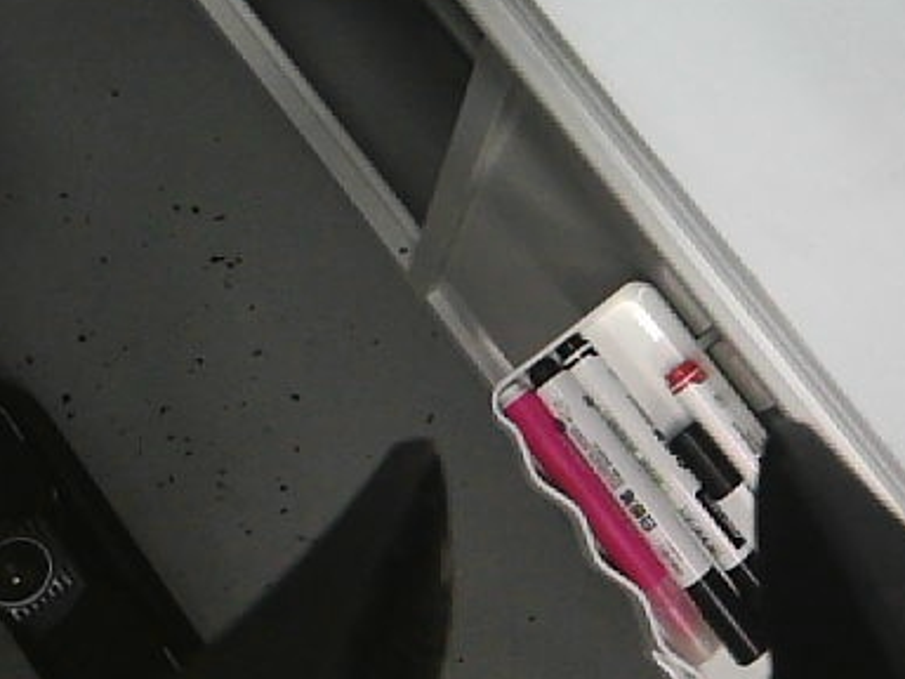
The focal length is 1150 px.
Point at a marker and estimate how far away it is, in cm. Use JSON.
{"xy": [562, 463], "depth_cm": 46.4}
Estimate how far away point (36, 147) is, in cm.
114.3
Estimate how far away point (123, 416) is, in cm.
107.8
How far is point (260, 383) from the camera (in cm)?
112.2
